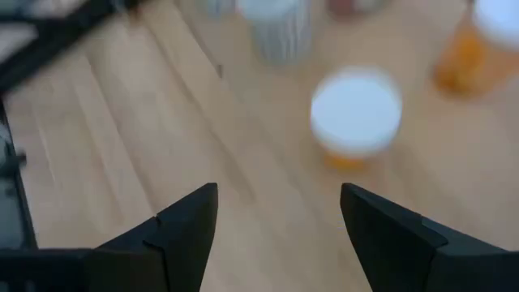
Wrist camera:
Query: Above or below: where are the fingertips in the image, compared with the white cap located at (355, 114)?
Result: below
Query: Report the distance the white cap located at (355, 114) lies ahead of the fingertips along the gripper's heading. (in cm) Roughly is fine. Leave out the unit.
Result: 4
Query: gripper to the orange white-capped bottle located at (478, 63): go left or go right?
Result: right
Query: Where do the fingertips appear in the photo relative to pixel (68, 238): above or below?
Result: above
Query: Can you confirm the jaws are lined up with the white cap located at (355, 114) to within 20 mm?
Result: no
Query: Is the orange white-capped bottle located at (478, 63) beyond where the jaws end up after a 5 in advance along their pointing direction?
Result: no
